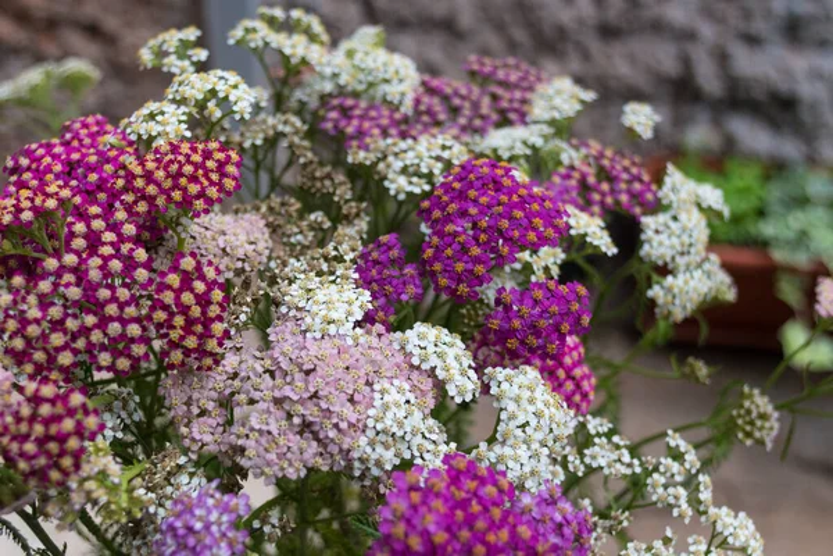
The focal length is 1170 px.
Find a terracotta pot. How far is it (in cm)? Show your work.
Pixel: (750, 291)
Edge pixels: (672, 156), (771, 349)
Apparent span = √((771 − 672)² + (349 − 156)²) = 217 px
Actual span ≈ 18.7 cm
Depth = focal length × actual span / apparent span = 1170 × 18.7 / 217 = 100.8 cm
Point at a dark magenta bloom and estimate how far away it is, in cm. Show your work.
Pixel: (388, 278)
Edge pixels: (383, 235), (389, 328)
Apparent span = √((389 − 383)² + (328 − 235)²) = 93 px
Actual span ≈ 3.5 cm
Depth = focal length × actual span / apparent span = 1170 × 3.5 / 93 = 44.0 cm
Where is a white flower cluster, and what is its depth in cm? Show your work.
Pixel: (685, 248)
Edge pixels: (678, 170), (687, 317)
Apparent span = √((687 − 678)² + (317 − 170)²) = 147 px
Actual span ≈ 6.2 cm
Depth = focal length × actual span / apparent span = 1170 × 6.2 / 147 = 49.3 cm
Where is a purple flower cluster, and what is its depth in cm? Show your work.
Pixel: (483, 225)
Edge pixels: (424, 266), (537, 188)
Apparent span = √((537 − 424)² + (266 − 188)²) = 137 px
Actual span ≈ 5.1 cm
Depth = focal length × actual span / apparent span = 1170 × 5.1 / 137 = 43.6 cm
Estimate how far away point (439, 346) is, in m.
0.416
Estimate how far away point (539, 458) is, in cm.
40.9
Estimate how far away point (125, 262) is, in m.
0.400
